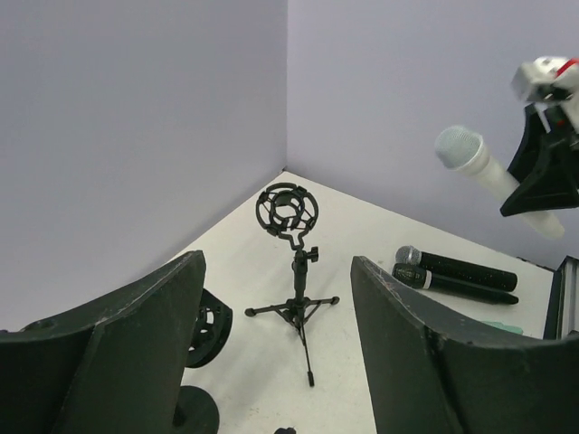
The spot at (68,15) lies at roughly 0.448 m from the camera.
The estimated depth of the spot at (340,258) from the camera is 0.784 m.
In the comparison between the spot at (126,85) and the spot at (64,391), the closer to the camera is the spot at (64,391).
The direct distance between the spot at (64,391) and the spot at (14,165) works out to 0.523 m.
The spot at (14,165) lies at roughly 0.462 m from the camera.
In this image, the depth of the spot at (41,195) is roughly 0.505 m.
In this image, the depth of the spot at (243,121) is roughly 0.836 m.
